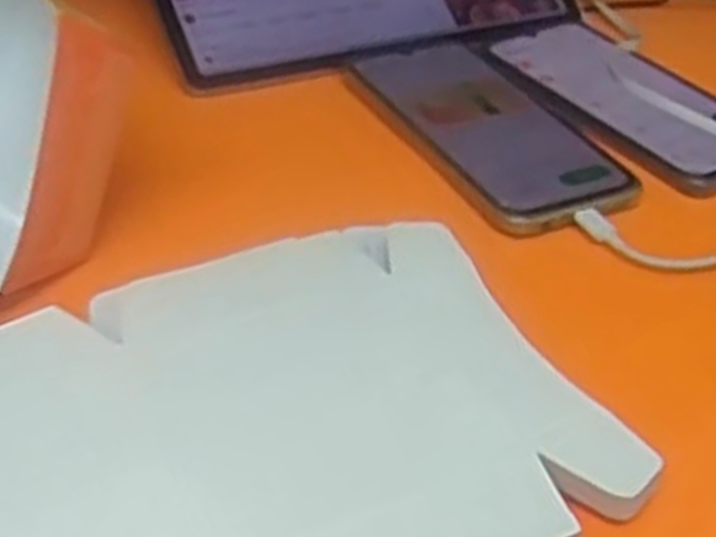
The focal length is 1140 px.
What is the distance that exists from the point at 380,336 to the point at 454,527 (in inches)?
3.63

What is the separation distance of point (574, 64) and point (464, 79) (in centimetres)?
6.1

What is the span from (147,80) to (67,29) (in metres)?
0.185

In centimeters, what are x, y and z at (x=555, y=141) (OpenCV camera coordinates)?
(9.9, -6.3, 55.9)

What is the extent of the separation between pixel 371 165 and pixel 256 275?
0.367 feet

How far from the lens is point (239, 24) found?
2.007ft

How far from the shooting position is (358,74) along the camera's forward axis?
0.605 m

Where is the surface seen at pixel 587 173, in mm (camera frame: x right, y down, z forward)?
(110, -46, 536)

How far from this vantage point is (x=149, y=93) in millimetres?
601

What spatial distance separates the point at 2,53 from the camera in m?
0.506

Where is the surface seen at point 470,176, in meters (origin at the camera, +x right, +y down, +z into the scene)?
(0.054, -0.043, 0.530)

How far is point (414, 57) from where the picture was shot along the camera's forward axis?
0.624 meters

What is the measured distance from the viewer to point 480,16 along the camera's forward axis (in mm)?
657

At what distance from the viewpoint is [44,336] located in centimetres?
42.1

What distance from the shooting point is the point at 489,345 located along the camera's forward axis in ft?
1.375

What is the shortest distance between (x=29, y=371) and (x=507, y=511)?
17.1 centimetres

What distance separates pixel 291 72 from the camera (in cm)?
61.0

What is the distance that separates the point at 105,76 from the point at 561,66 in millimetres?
267
